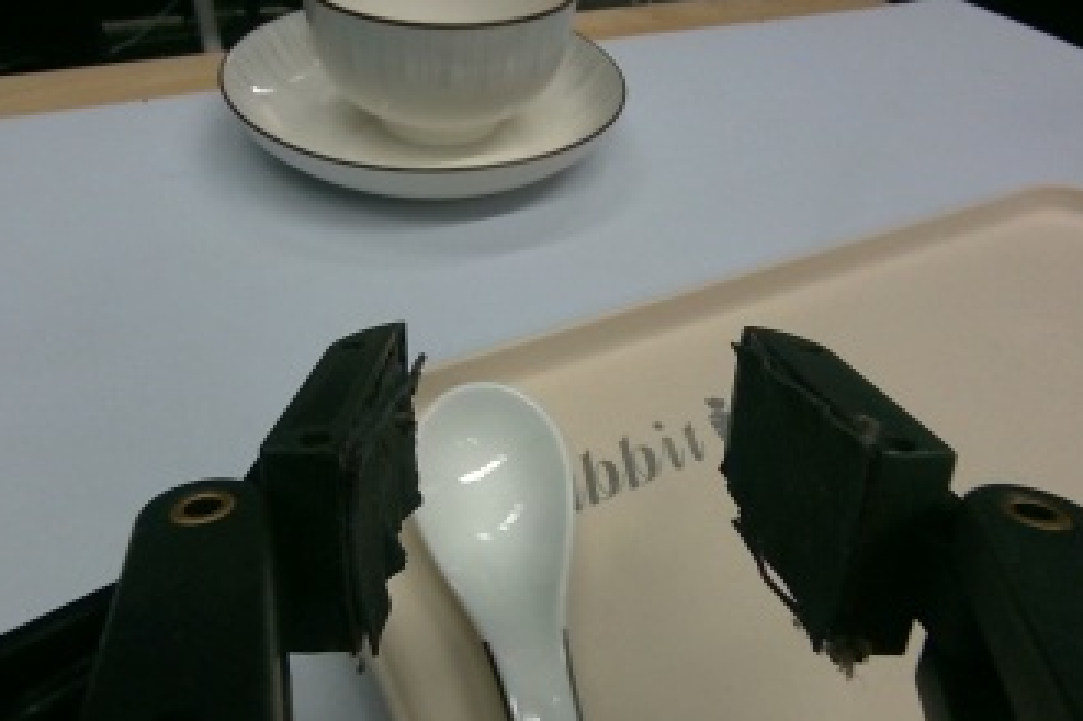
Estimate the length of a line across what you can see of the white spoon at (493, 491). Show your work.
Real span ~ 7.8 cm
Edge pixels: (489, 382), (502, 685)
Span in pixels = sqrt((502 - 489)**2 + (685 - 382)**2) = 303 px
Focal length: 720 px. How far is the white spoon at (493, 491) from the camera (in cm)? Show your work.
Depth = focal length * real span / span in pixels = 720 * 7.8 / 303 = 18.5 cm
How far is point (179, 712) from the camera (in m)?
0.049
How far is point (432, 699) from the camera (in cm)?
16.1
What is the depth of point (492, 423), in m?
0.199
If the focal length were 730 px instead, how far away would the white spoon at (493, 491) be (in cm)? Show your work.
Depth = focal length * real span / span in pixels = 730 * 7.8 / 303 = 18.8 cm
